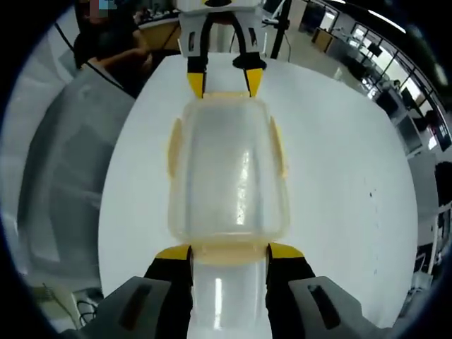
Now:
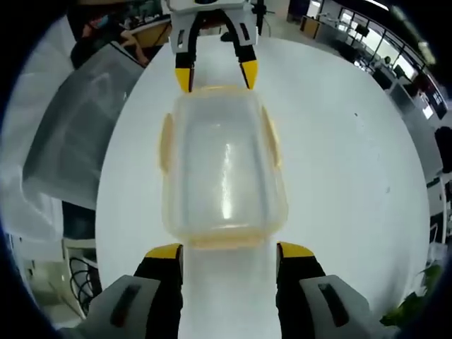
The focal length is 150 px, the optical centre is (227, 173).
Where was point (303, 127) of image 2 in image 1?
[314, 234]
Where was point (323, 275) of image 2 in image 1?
on the gripper
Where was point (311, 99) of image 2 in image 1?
[333, 185]
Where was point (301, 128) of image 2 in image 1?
[312, 236]
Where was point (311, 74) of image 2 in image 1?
[337, 136]
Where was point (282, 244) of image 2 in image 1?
on the gripper
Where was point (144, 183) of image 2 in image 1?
hidden
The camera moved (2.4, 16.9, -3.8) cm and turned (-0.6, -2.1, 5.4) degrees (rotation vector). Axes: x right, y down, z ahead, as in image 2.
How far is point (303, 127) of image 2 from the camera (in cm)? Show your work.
Same point in image 1: (314, 234)
Lens distortion: too large to triangulate
Depth by eye ≈ 23.8 cm
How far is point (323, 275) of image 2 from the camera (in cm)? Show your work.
Same point in image 1: it moves with the camera, so can't triangulate
Depth by eye ≈ 5.3 cm
